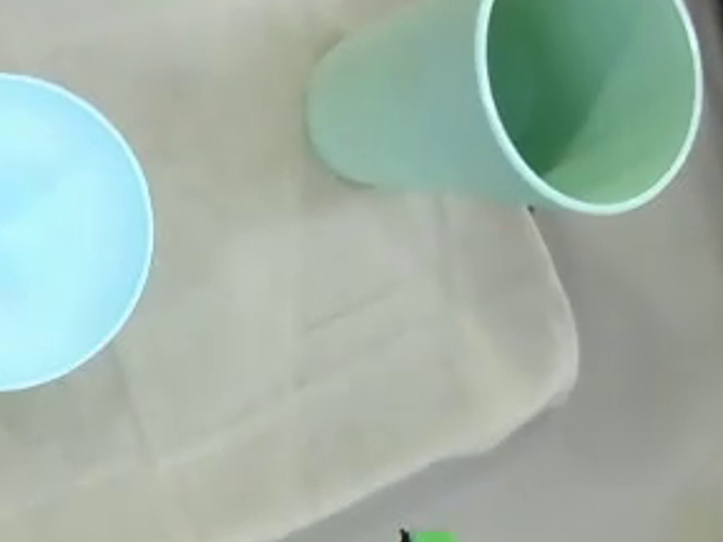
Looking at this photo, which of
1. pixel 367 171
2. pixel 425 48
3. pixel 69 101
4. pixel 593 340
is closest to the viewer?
pixel 425 48

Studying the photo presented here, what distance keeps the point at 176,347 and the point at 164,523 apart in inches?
3.02

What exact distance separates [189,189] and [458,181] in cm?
12.9

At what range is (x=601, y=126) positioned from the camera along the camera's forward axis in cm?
32.2

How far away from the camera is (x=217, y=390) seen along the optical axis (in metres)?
0.39

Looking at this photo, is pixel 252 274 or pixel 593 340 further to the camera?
pixel 593 340

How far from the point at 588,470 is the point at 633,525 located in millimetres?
53

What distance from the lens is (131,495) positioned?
37.5cm

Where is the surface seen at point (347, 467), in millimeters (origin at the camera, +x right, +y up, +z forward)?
(-5, -88, 401)

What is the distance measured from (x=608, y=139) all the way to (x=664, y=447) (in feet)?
0.82

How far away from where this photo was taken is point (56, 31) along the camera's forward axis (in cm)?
35.2

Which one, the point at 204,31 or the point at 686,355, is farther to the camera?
the point at 686,355

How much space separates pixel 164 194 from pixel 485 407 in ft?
0.58

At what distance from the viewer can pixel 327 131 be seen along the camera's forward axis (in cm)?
37.4

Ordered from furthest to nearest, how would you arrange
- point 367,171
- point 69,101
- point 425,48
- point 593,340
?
point 593,340, point 367,171, point 69,101, point 425,48

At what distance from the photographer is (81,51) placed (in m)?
0.36

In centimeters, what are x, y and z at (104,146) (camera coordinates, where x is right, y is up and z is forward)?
(-9.4, 4.7, 32.7)

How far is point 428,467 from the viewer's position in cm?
44.0

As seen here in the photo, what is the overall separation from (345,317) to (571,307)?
0.13 meters

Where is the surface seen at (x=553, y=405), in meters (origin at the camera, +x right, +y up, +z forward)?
(0.095, -0.064, 0.439)

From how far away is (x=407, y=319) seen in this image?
419 millimetres

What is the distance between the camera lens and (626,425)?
1.596 ft

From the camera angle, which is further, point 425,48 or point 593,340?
point 593,340
